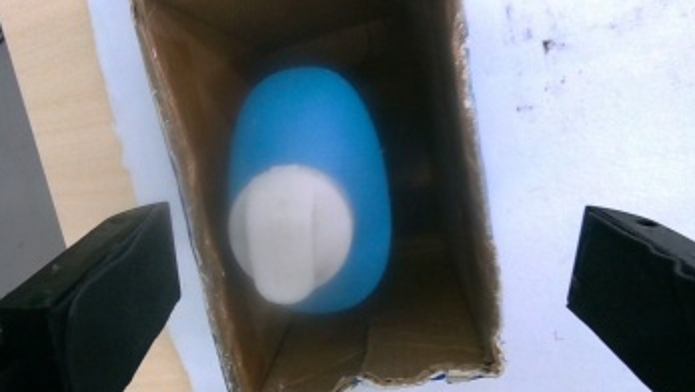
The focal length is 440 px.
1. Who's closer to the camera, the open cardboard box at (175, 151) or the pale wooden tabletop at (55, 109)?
The open cardboard box.
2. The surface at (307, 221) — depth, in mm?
104 mm.
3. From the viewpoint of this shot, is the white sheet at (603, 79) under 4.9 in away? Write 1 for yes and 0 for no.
0
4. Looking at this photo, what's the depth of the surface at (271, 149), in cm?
12.4 cm.
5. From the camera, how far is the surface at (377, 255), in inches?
5.4 in.
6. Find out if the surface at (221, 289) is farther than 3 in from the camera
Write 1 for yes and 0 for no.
1
